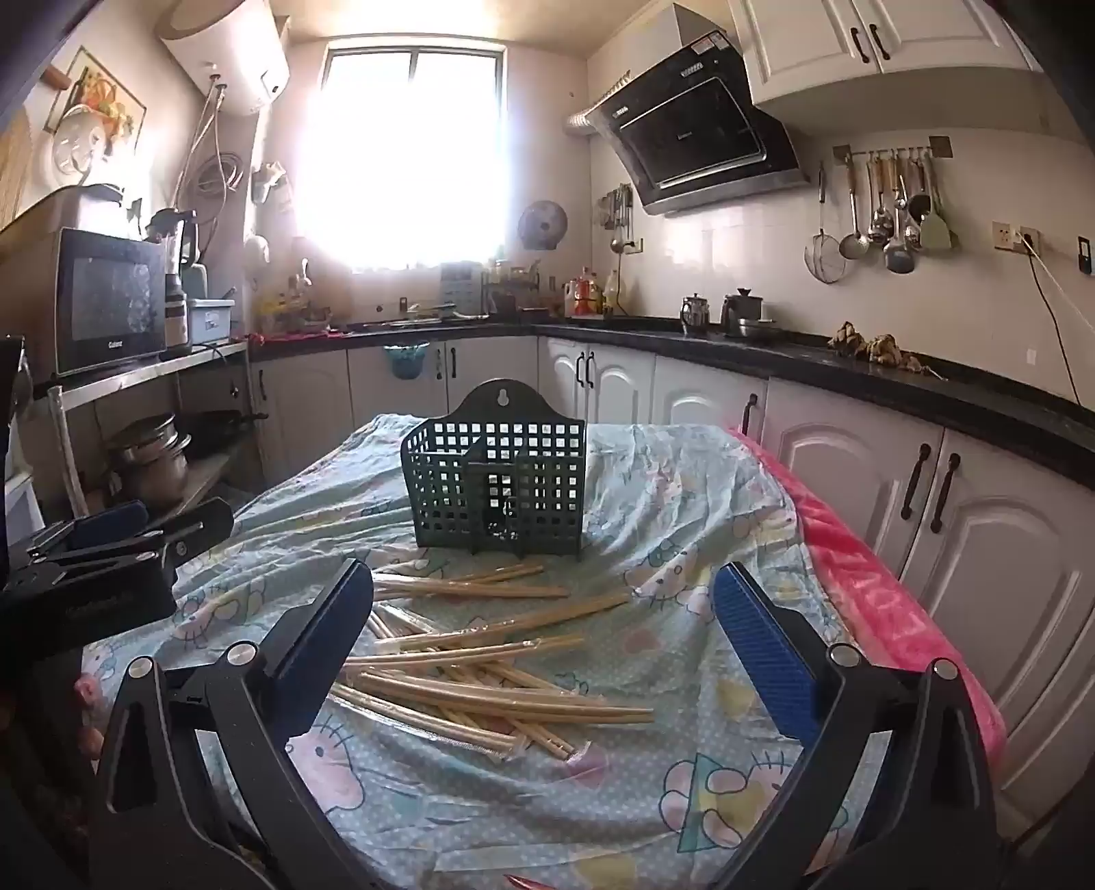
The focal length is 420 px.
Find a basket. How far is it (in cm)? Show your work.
Pixel: (496, 474)
Endpoints: (402, 463), (584, 470)
Apparent span = sqrt((584 - 402)**2 + (470 - 463)**2) = 182 px
Real span ~ 17.6 cm
Distance = focal length * real span / apparent span = 420 * 17.6 / 182 = 40.6 cm
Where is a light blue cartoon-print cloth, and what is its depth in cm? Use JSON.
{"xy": [651, 804], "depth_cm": 16.0}
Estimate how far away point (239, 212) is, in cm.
132.2
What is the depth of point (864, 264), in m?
0.88
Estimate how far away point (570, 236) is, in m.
2.24
